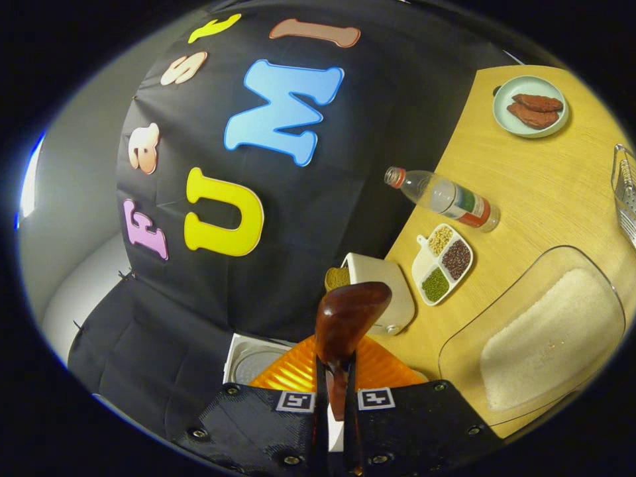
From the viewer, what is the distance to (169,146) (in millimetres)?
572

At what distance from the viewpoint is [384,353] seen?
0.099 meters

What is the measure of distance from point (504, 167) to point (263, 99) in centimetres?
64.5

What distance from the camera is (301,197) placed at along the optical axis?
0.644 metres

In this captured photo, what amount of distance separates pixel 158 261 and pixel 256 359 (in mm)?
770

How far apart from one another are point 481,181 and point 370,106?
0.372 meters

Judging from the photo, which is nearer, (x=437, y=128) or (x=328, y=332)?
(x=328, y=332)

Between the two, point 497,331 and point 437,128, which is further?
point 437,128

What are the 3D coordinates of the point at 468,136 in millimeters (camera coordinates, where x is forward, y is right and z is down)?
(392, 388, -311)

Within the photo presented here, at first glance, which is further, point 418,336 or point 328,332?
point 418,336

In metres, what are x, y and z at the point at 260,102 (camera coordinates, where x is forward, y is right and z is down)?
(0.490, -0.180, -0.455)

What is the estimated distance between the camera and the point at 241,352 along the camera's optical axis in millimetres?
428

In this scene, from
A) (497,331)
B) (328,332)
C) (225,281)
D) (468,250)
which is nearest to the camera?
(328,332)

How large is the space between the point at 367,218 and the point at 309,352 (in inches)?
23.53

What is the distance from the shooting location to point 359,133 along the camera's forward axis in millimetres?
525

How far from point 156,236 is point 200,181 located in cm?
41.0

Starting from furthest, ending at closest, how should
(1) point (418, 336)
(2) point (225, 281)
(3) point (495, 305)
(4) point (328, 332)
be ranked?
(2) point (225, 281)
(1) point (418, 336)
(3) point (495, 305)
(4) point (328, 332)

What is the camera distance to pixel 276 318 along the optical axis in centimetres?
90.2

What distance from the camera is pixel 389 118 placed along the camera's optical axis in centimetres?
49.1

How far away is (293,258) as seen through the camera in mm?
757

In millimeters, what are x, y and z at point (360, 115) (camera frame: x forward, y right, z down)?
(496, 110, -391)

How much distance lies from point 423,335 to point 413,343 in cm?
4.4

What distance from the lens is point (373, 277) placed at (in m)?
0.497
